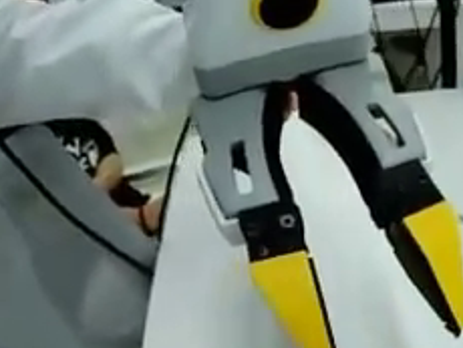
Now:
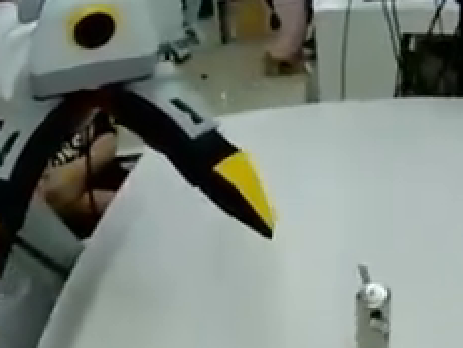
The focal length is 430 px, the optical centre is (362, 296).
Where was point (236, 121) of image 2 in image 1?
hidden
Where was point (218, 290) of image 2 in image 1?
[317, 263]
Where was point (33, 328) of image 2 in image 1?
[128, 324]
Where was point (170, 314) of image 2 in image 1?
hidden
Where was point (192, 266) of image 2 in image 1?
hidden
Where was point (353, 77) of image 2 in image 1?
hidden
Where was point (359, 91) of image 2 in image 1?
hidden
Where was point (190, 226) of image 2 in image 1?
hidden
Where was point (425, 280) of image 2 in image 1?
out of view
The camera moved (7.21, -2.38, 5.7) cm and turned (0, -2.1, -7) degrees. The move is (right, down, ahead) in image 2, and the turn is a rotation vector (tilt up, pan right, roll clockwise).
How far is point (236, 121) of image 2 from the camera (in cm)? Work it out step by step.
In image 1: hidden, so can't triangulate
Depth by eye ≈ 48.5 cm
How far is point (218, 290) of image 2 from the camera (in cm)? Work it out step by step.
In image 1: (317, 263)
Lens distortion: too large to triangulate
Depth by eye ≈ 26.0 cm
